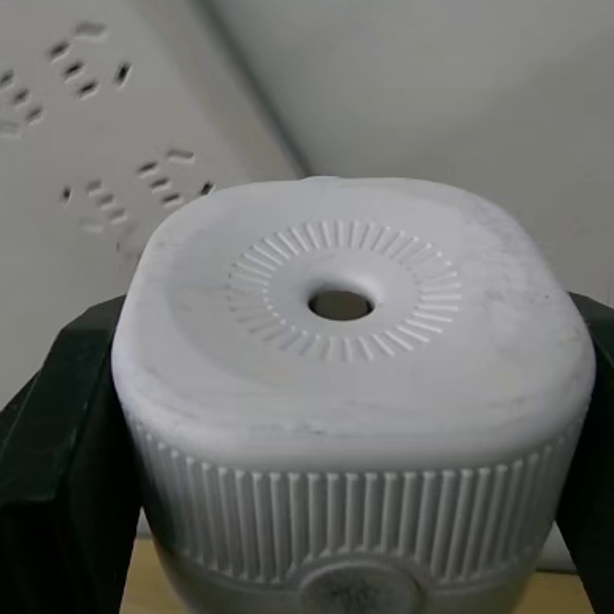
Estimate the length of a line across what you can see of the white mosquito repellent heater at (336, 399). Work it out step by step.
True size ≈ 4.8 cm
Endpoints: (121, 399), (587, 399)
Size in the image = 587 - 121 = 466 px
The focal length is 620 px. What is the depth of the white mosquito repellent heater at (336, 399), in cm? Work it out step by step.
Distance = focal length · true size / size in the image = 620 · 4.8 / 466 = 6.4 cm
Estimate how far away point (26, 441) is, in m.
0.060
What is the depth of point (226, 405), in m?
0.061
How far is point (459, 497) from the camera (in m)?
0.061
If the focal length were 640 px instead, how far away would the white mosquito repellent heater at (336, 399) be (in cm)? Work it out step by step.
Distance = focal length · true size / size in the image = 640 · 4.8 / 466 = 6.6 cm
